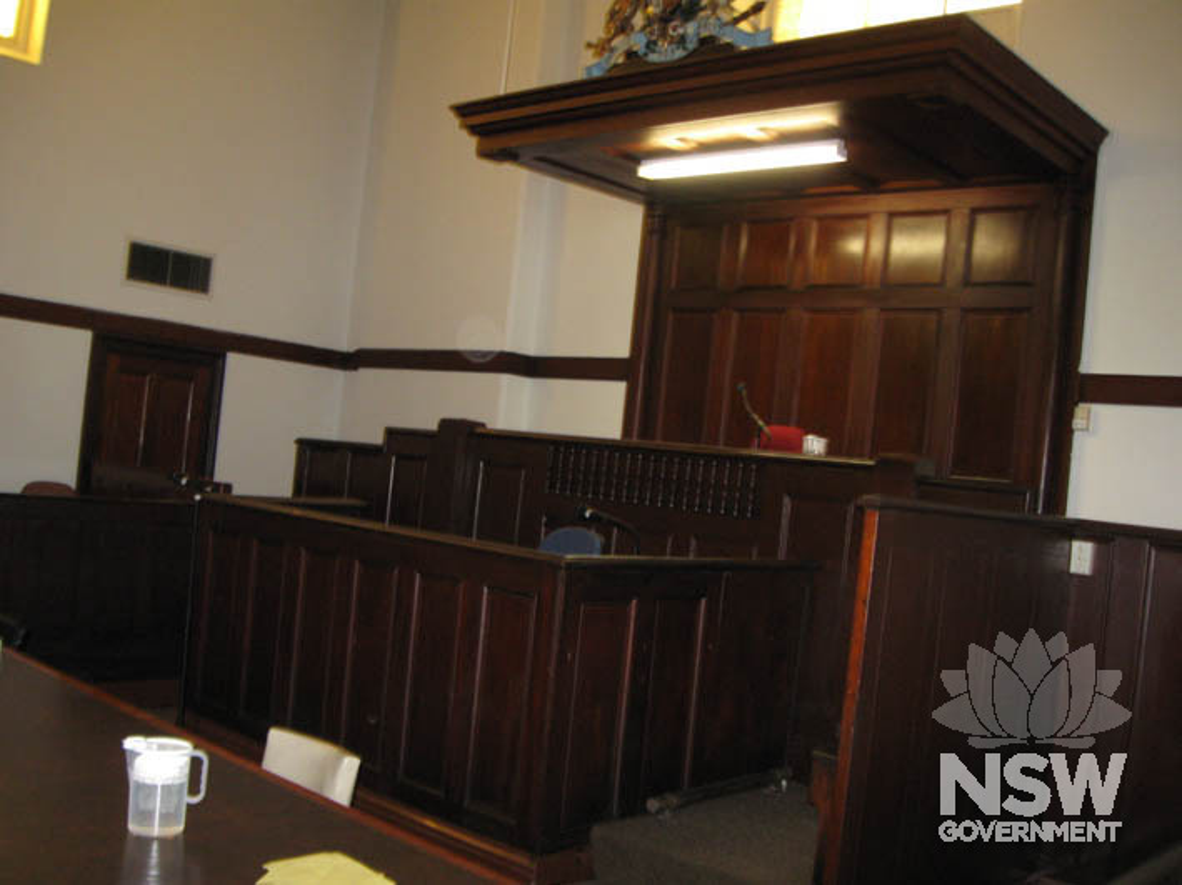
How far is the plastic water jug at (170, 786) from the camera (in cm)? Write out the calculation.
Endpoints: (164, 736), (164, 838)
Actual size: about 15.5 cm
Size in the image = 838 - 736 = 102 px
Focal length: about 1100 px
Depth = focal length * actual size / size in the image = 1100 * 15.5 / 102 = 167.2 cm
